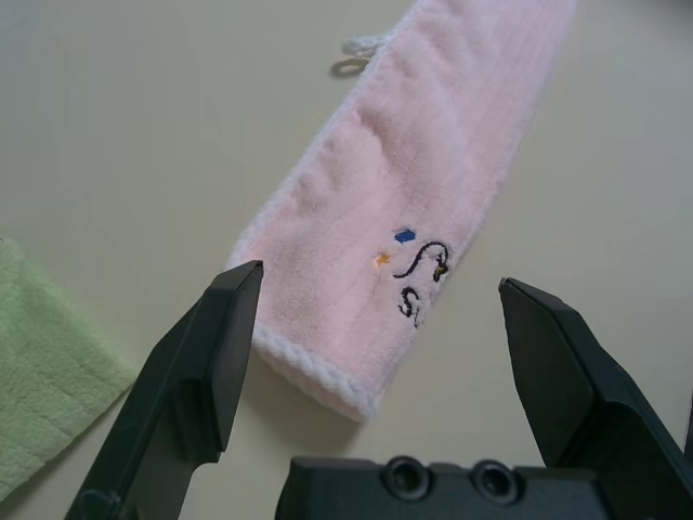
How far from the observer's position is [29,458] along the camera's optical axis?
0.192 meters

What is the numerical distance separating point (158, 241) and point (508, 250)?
0.645 feet

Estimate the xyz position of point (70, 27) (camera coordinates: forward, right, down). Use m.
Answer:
(0.275, -0.178, -0.152)

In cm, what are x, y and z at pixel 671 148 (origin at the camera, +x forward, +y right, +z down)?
(27.5, 20.9, -7.3)

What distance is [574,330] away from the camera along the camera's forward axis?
9.3 cm

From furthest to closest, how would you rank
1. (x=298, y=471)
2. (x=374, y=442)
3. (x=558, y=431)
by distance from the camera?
(x=374, y=442) > (x=558, y=431) > (x=298, y=471)

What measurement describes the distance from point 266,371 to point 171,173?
4.90 inches

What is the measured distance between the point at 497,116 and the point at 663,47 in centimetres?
16.5

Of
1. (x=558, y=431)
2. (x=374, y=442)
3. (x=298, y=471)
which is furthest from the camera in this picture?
(x=374, y=442)

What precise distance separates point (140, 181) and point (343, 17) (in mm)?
173

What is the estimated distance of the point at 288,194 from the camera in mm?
232

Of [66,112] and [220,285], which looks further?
[66,112]

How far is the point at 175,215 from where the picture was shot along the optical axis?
237mm

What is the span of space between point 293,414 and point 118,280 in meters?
0.115

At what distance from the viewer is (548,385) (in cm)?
9.6

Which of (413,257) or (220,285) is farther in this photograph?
(413,257)

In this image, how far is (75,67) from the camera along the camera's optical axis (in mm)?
266

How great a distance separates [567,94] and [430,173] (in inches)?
5.57

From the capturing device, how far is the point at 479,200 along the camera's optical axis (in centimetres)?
23.7

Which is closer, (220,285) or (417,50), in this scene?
(220,285)

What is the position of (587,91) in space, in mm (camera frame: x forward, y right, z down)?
(301, 169, -121)

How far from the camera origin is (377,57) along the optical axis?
26.8 cm

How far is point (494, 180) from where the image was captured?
0.244 metres
